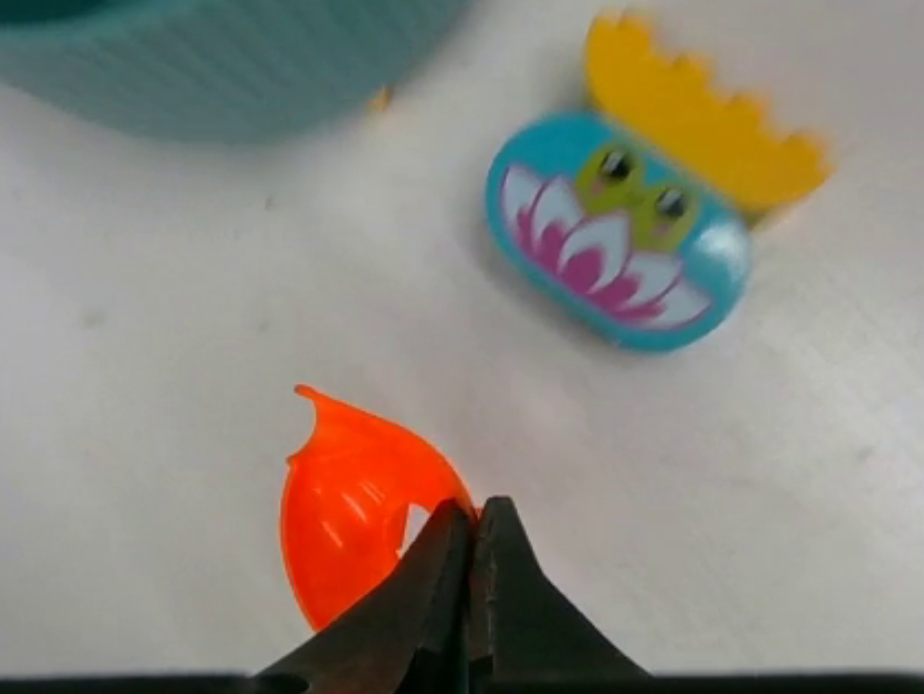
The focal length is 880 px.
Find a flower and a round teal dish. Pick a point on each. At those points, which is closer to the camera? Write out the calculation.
Flower: at (586, 255), depth ≈ 19.7 cm
Round teal dish: at (253, 45), depth ≈ 15.0 cm
Depths: 15.0 < 19.7
Closer: round teal dish
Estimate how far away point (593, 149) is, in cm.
19.6
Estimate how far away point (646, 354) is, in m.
0.226
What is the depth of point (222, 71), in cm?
15.5
